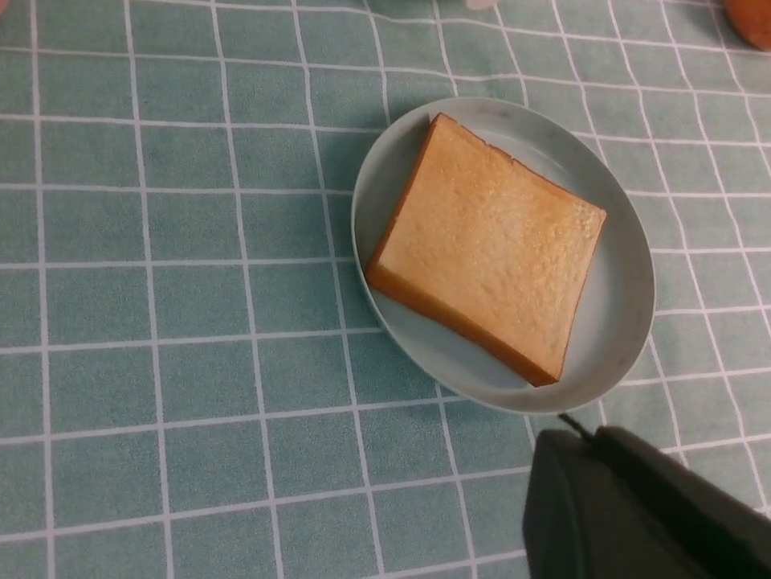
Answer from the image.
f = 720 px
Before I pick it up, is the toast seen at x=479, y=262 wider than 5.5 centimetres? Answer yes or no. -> Yes.
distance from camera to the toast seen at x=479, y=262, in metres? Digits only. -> 0.377
